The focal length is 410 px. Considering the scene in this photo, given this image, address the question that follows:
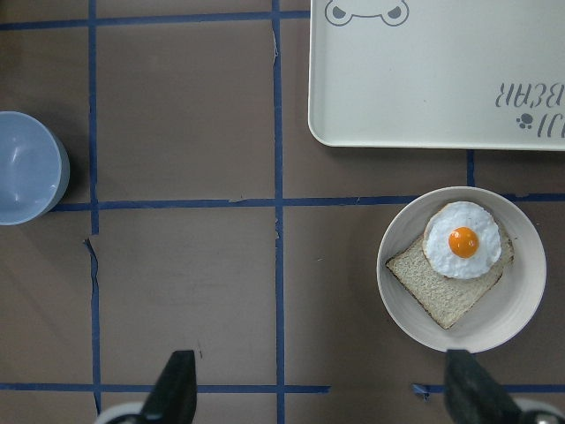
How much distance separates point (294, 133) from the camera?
0.522 m

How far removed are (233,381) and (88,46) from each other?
47.3 centimetres

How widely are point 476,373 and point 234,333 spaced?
1.417ft

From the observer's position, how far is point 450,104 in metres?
0.511

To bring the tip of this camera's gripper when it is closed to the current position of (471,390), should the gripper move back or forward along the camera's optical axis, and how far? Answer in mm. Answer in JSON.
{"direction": "back", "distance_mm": 36}

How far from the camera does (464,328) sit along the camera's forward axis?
1.655ft

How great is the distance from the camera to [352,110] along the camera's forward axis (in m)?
0.516

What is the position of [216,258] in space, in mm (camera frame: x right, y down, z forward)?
(-88, 57, 527)

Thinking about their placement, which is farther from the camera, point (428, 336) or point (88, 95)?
point (88, 95)

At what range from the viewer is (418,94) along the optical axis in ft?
1.683

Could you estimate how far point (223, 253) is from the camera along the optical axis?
52.6cm

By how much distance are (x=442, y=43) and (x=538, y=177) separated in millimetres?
206

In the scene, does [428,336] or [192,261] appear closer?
[428,336]

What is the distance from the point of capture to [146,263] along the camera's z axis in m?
0.531

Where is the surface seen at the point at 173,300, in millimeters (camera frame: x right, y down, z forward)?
(-144, 113, 529)

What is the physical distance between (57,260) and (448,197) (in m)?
0.504

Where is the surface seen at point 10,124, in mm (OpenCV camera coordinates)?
(-344, -111, 510)

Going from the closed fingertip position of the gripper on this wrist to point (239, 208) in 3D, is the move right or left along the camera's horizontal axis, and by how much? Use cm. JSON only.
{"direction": "left", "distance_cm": 7.0}

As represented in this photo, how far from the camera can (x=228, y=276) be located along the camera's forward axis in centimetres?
52.6

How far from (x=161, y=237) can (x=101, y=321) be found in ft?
0.448

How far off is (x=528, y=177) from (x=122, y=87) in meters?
0.529

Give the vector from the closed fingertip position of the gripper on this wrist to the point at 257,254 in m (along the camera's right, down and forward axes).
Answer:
(-0.048, -0.005, 0.364)

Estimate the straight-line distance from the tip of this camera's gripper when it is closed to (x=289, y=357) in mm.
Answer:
384

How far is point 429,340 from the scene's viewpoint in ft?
1.613
